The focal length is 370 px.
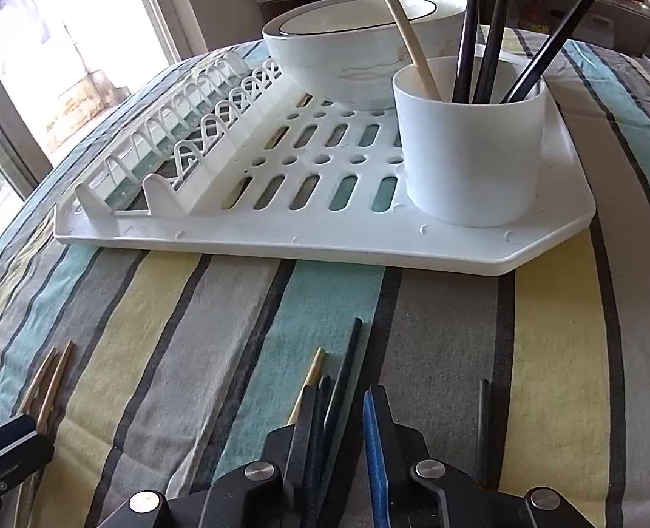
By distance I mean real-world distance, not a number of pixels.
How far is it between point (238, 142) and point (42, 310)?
18.9 centimetres

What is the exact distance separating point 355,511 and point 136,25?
1452 millimetres

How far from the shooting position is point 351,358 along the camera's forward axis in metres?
0.14

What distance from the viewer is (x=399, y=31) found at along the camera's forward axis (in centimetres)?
18.2

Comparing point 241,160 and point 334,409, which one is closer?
point 334,409

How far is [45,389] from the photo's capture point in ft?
0.54

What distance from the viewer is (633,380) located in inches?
4.21

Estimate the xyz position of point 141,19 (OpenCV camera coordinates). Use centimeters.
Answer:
(-62.3, -84.8, 95.6)

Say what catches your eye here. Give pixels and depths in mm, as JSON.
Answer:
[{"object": "white cup", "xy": [470, 141], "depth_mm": 128}, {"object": "black chopstick", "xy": [346, 365], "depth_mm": 141}]

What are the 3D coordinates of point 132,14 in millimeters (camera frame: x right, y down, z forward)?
(-663, -881, 952)

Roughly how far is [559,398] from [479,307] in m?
0.05

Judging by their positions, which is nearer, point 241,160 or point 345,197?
point 345,197

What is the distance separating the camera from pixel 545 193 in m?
0.15

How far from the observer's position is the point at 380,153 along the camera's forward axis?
218mm

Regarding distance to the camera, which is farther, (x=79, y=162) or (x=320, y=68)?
(x=79, y=162)

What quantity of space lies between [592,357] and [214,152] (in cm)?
24.4

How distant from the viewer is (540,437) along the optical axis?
0.348 feet

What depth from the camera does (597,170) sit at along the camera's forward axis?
18.6 cm
